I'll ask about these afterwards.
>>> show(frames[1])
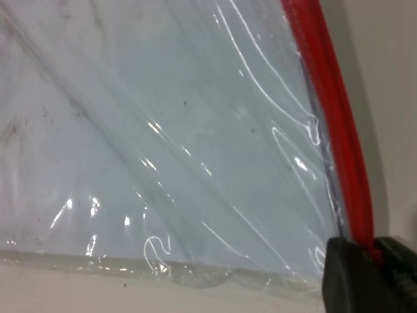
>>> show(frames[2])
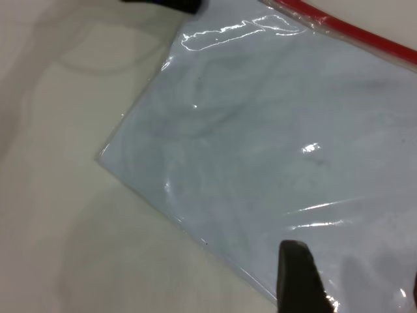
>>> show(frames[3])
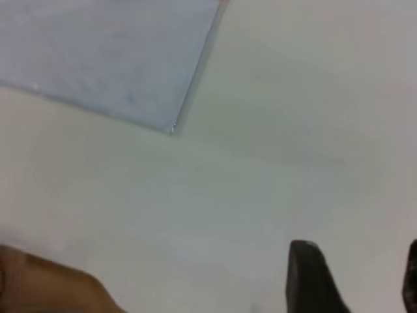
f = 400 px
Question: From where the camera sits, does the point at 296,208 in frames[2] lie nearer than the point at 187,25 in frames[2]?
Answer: Yes

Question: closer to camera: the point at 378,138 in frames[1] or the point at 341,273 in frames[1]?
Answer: The point at 341,273 in frames[1] is nearer the lens.

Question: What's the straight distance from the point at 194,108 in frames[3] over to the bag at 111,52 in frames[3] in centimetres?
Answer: My estimate is 14.0 cm.

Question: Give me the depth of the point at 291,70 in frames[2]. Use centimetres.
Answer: Close to 35.5 cm.

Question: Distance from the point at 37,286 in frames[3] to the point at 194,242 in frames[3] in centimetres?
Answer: Looks like 17.3 cm.

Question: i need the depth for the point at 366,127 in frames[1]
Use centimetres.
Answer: Estimated at 15.2 cm.

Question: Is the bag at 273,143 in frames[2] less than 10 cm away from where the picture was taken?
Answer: No

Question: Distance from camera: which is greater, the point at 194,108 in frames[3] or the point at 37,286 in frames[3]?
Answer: The point at 194,108 in frames[3] is farther.

